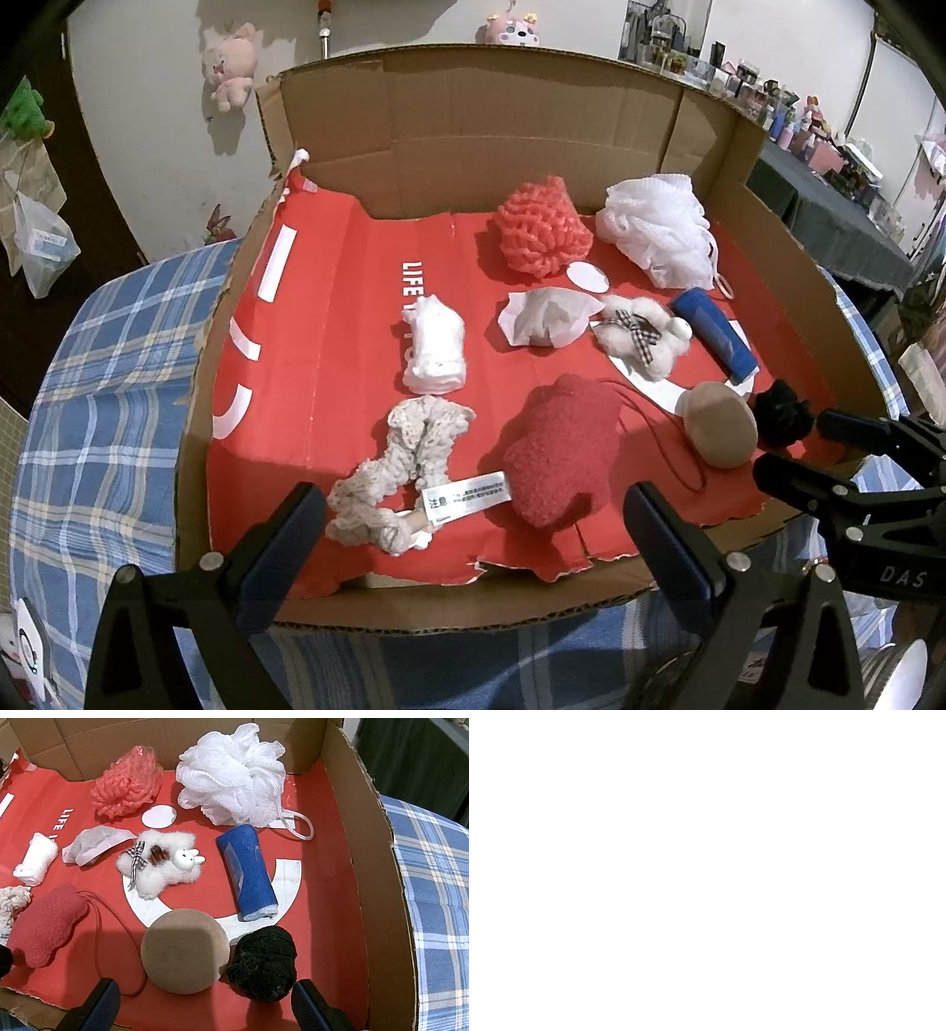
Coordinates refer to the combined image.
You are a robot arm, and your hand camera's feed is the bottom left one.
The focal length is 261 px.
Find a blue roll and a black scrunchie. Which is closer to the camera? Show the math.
Blue roll: at (246, 874), depth: about 16.9 cm
Black scrunchie: at (263, 962), depth: about 12.7 cm
Comparison: 12.7 < 16.9
Closer to the camera: black scrunchie
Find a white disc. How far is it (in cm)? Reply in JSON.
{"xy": [158, 816], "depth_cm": 22.4}
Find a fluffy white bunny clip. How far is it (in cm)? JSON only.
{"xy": [160, 863], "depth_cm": 18.0}
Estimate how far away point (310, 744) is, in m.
0.198
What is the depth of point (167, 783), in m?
0.246
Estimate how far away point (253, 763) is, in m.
0.170
